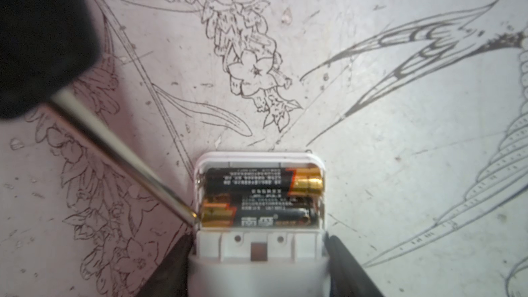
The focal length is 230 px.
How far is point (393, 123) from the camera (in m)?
0.094
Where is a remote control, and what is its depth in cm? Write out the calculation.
Location: (255, 283)
Opposite edges: (194, 239), (325, 239)
Span in the image = 325 - 194 = 131 px
True span ≈ 4.8 cm
Distance from the camera = focal length × true span / span in the image = 230 × 4.8 / 131 = 8.4 cm
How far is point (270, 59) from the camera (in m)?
0.095
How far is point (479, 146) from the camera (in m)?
0.092
